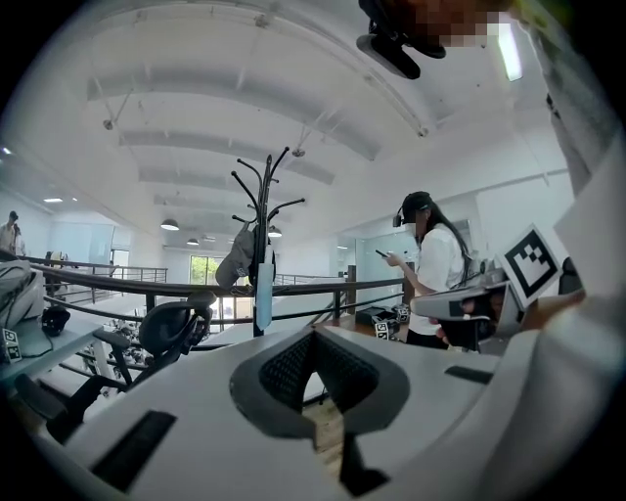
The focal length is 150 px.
From the camera, how far is pixel <424, 137>? In millimeters, please. Answer: 1968
From the camera, how far is pixel <425, 244>? In millimeters, please. Answer: 670
From the camera, how far is pixel <424, 323>? In millimeters, please. Answer: 637
From the camera, how far is pixel <298, 170>? In millimeters, please. Answer: 3494
From the camera, how far is pixel <434, 298>? In millimeters, please. Answer: 156
From the camera, how far is pixel <240, 271>? In millimeters, please. Answer: 566
what is distance of pixel <432, 270> to the camera
In millimeters, please. Answer: 610
Calculate the distance from pixel <424, 323> to pixel <424, 137>. In millimeters, please. Answer: 3235
